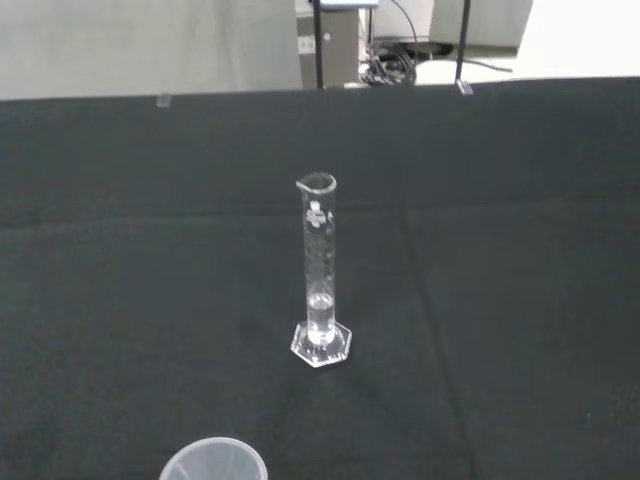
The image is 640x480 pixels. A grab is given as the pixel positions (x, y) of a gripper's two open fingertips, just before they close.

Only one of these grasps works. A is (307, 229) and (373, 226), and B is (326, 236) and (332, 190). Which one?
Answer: B

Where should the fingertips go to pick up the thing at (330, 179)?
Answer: [[285, 214], [349, 213]]

